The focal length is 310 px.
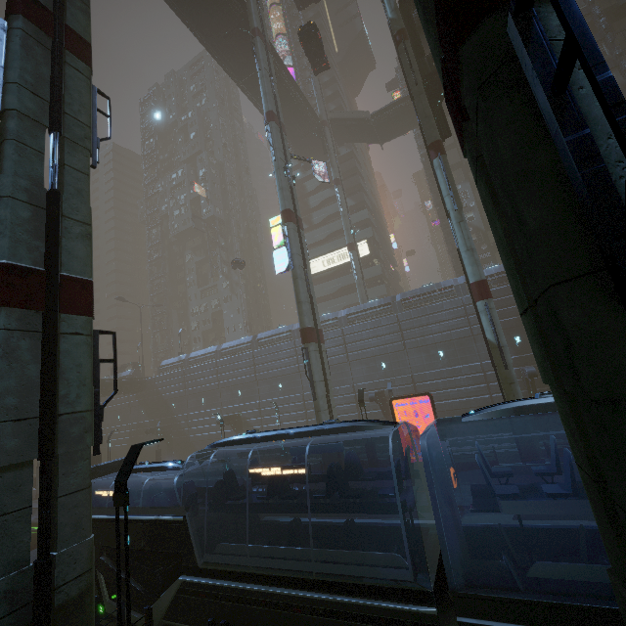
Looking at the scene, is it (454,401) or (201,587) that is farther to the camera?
(454,401)

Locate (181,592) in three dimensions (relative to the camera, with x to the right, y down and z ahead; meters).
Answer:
(-3.63, 7.70, 8.63)

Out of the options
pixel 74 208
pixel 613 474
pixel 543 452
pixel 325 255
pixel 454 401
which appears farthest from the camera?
pixel 325 255

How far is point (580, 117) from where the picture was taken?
2277 millimetres

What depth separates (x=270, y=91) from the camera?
26.1m

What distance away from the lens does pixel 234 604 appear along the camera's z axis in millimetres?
7855

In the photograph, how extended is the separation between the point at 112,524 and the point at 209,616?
449 centimetres

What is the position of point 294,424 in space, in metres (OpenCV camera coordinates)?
(-1.99, 12.24, 34.50)

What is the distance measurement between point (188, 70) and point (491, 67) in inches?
3853

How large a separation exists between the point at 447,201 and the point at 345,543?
17.4 meters

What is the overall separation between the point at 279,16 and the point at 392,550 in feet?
273

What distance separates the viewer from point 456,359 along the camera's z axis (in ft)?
92.9

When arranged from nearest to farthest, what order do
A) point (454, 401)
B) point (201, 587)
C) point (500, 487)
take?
1. point (500, 487)
2. point (201, 587)
3. point (454, 401)

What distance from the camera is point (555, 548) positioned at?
7215mm

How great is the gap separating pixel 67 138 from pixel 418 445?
95.9ft

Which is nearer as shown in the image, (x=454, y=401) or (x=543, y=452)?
(x=543, y=452)

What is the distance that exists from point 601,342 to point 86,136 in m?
13.5

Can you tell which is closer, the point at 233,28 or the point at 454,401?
the point at 454,401

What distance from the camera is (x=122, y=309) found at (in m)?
77.4

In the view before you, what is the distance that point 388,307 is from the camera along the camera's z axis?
106 ft

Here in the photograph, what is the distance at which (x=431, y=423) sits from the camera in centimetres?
2853

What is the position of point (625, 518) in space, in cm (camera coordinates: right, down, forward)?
(253, 167, 253)

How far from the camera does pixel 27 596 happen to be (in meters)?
6.29
